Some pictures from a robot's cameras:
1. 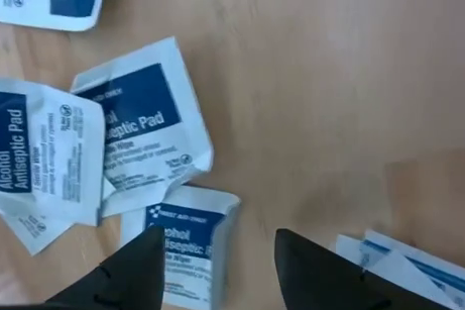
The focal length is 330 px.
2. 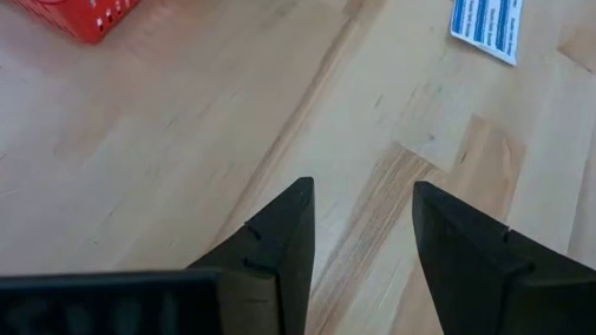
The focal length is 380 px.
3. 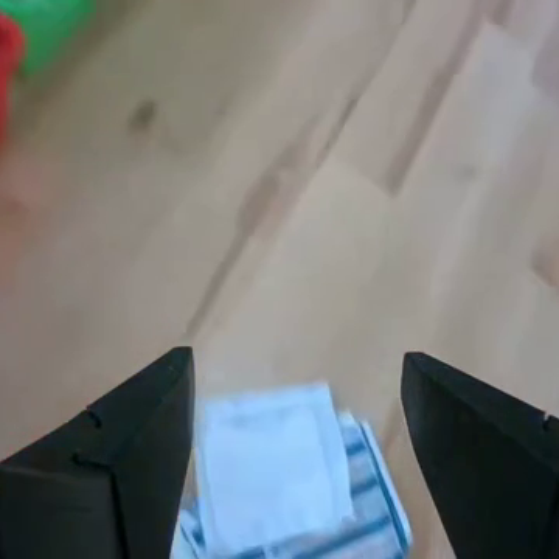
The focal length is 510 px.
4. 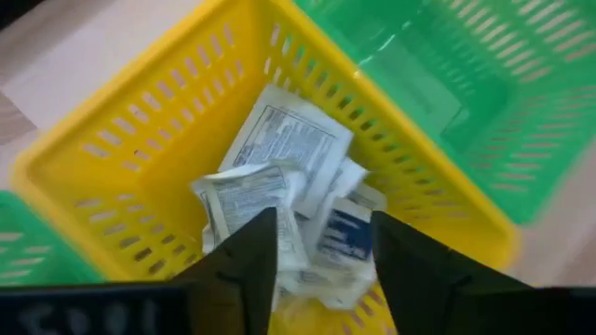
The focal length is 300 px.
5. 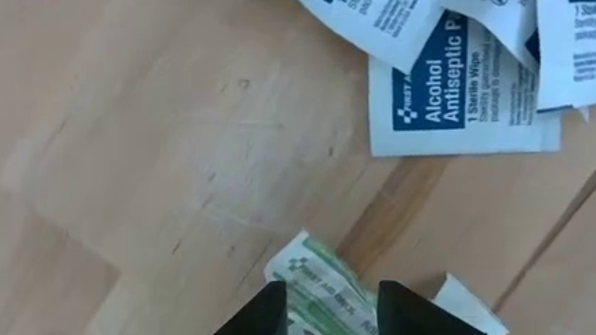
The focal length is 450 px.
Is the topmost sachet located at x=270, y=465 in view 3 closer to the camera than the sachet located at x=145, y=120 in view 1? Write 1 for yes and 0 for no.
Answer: 0
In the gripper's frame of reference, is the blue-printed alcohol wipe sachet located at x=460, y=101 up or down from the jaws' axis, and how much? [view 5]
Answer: Up 4.6 centimetres
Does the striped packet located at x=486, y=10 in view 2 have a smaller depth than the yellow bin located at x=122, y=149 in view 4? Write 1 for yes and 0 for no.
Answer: 0
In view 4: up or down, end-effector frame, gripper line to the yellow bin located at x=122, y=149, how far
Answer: Up 2.0 centimetres
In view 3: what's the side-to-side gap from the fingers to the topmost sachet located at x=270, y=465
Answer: Left 0.5 centimetres
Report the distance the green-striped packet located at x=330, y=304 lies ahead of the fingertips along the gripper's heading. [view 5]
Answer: 0.9 centimetres
